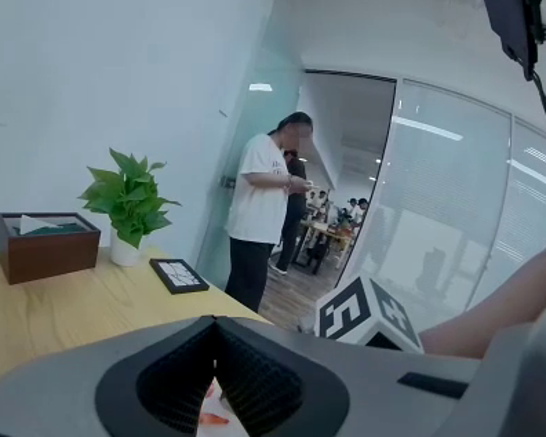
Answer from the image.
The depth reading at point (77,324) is twenty-one centimetres.
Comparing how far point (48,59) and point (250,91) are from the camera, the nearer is point (48,59).
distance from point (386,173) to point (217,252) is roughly one hundred forty-eight centimetres
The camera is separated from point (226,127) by one hundred nineteen centimetres.
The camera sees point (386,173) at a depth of one hundred sixty-eight centimetres.
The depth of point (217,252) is one hundred forty-two centimetres.
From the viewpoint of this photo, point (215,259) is one hundred forty-three centimetres away.
